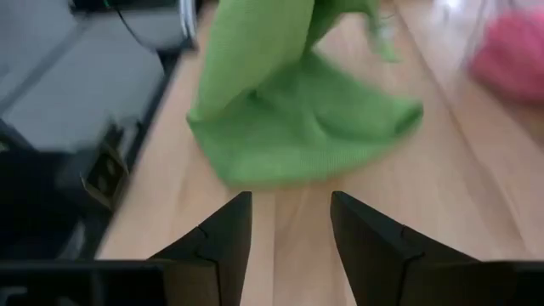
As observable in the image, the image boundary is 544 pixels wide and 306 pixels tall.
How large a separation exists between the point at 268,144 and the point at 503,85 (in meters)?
0.25

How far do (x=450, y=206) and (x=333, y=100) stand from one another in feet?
0.48

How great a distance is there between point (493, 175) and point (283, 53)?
0.21 m

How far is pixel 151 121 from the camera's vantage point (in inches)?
13.24

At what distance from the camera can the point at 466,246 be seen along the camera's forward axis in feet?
0.69

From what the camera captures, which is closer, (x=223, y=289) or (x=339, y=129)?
(x=223, y=289)

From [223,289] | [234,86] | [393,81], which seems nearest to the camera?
[223,289]

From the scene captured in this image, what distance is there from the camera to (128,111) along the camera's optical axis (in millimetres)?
353

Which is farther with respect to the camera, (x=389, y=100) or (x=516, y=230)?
(x=389, y=100)

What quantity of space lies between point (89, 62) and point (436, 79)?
0.51 meters

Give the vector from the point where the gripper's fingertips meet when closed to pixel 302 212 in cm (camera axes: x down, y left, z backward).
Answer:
(3.2, -1.7, -13.2)

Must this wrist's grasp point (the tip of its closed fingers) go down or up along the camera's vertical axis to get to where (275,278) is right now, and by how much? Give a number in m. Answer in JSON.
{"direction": "down", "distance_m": 0.075}

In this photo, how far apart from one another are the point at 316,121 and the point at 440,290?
0.801 feet

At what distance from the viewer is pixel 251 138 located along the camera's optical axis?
0.29 metres

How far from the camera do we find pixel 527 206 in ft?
0.73

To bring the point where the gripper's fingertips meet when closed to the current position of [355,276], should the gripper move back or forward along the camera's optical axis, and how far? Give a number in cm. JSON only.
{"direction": "back", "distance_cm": 2.4}

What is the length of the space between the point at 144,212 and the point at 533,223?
0.33 metres

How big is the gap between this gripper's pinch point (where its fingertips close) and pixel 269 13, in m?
0.13

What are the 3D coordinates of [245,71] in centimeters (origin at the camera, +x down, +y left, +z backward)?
(-5.8, 1.7, -19.5)

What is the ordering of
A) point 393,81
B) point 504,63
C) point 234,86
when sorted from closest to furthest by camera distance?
point 234,86, point 504,63, point 393,81

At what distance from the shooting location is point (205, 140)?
0.927ft

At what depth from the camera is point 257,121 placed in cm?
30.1

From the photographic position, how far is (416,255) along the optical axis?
6.0cm

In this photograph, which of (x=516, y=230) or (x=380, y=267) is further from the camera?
(x=516, y=230)

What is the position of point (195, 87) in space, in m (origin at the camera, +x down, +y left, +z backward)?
(-0.089, 0.099, -0.370)

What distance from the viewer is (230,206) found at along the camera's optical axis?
0.09m

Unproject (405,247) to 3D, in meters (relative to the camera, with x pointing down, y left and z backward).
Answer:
(0.022, -0.032, -0.064)
